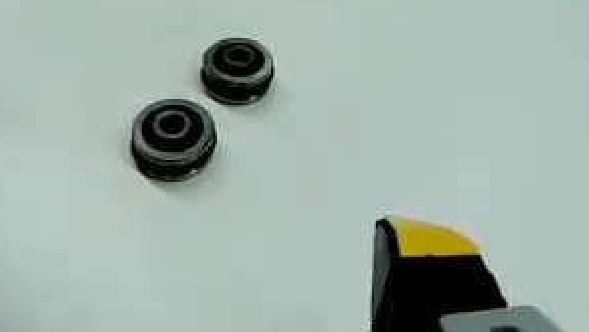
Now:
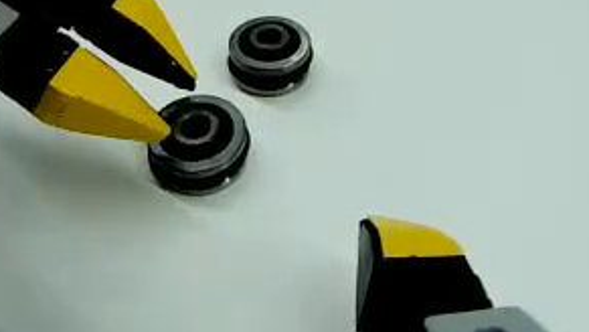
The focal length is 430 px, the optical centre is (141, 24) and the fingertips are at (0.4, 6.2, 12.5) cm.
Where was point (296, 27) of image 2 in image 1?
[262, 49]
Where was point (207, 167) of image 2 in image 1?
[178, 157]
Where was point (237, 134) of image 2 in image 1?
[206, 134]
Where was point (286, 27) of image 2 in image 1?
[253, 48]
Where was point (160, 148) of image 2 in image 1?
[141, 139]
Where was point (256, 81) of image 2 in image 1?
[224, 92]
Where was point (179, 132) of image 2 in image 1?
[157, 127]
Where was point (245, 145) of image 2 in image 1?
[212, 143]
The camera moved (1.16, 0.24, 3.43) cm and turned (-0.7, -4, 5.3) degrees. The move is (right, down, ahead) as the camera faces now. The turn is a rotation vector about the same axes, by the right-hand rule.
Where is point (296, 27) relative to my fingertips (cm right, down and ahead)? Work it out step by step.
Same point in image 1: (262, 49)
Lens distortion: small
Corrected for the turn = (262, 49) rotated by (0.7, 4, -5.3) degrees = (297, 31)
Parallax in y = 31 − 27 = 4 px, too small to triangulate
Depth by eye ≈ 21.2 cm
Right of the camera ≈ 8.0 cm
Down from the camera ≈ 0.2 cm
From the fingertips = (right, down, depth) − fingertips = (8.0, 0.2, 21.2) − (0.4, 6.2, 12.5) = (7.6, -6.0, 8.7) cm
Would the fingertips close on that exact spot? no
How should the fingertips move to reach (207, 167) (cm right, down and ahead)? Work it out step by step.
Same point in image 1: (178, 157)
Lens distortion: small
Corrected for the turn = (178, 157) rotated by (0.7, 4, -5.3) degrees = (220, 147)
Parallax in y = 147 − 167 = -20 px
Pixels from centre = 147 − 24 = 123 px
Depth = (focal length × move down − pixels from centre × move ahead) / parallax = (430 × 0.24 − 123 × 3.43) / (-20) = (103.2 − 421.89) / (-20) = -318.69 / (-20) = 15.9 cm
Right of the camera ≈ 2.6 cm
Down from the camera ≈ 5.5 cm
From the fingertips = (right, down, depth) − fingertips = (2.6, 5.5, 15.9) − (0.4, 6.2, 12.5) = (2.2, -0.7, 3.4) cm
Would the fingertips close on that exact spot? no
